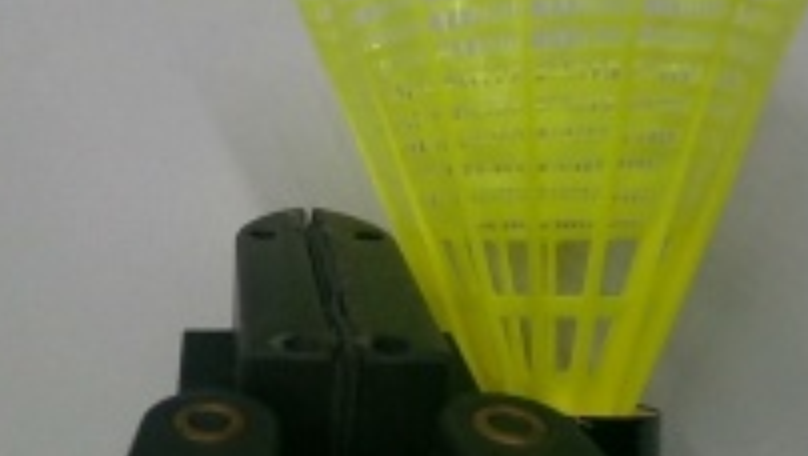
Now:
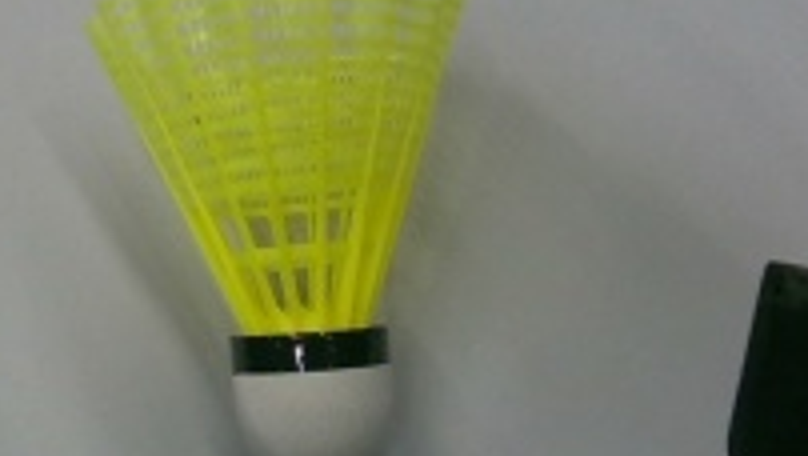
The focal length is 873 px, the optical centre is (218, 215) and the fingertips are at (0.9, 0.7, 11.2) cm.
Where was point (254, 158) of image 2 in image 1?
[509, 173]
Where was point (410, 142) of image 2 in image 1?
[726, 167]
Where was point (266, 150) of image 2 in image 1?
[529, 163]
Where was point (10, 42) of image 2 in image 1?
out of view
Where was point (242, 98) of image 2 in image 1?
[503, 91]
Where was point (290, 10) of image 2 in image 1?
out of view
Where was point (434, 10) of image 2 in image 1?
out of view
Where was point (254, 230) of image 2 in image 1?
[495, 269]
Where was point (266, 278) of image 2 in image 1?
[502, 334]
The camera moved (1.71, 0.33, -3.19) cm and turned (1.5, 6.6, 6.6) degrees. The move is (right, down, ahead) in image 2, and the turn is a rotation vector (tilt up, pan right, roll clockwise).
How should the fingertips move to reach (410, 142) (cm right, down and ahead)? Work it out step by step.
Same point in image 1: (726, 167)
Lens distortion: small
Corrected for the turn = (726, 167) rotated by (-1.5, -6.6, -6.6) degrees = (592, 143)
Parallax in x = 592 − 410 = 182 px
Pixels from centre = 592 − 218 = 374 px
Depth = (focal length × move right − pixels from centre × move ahead) ÷ parallax = (873 × 1.71 − 374 × (-3.19)) ÷ 182 = (1492.83 − (-1193.06)) ÷ 182 = 2685.89 ÷ 182 = 14.8 cm
Right of the camera = (x − centre x) × depth ÷ focal length = (410 − 218) × 14.8 ÷ 873 = 3.3 cm
Down from the camera = (y − centre y) × depth ÷ focal length = (142 − 215) × 14.8 ÷ 873 = -1.2 cm
Offset = (right, down, depth) − fingertips = (3.3, -1.2, 14.8) − (0.9, 0.7, 11.2) = (2.4, -1.9, 3.6) cm
Is that point where the fingertips would close? no
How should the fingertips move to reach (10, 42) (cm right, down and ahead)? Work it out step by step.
Same point in image 1: out of view, so can't triangulate
Depth by eye ≈ 19.6 cm
Right of the camera = (x − centre x) × depth ÷ focal length = (10 − 218) × 19.6 ÷ 873 = -4.7 cm
Down from the camera = (y − centre y) × depth ÷ focal length = (42 − 215) × 19.6 ÷ 873 = -3.9 cm
Offset = (right, down, depth) − fingertips = (-4.7, -3.9, 19.6) − (0.9, 0.7, 11.2) = (-5.6, -4.6, 8.4) cm
Is that point where the fingertips would close? no
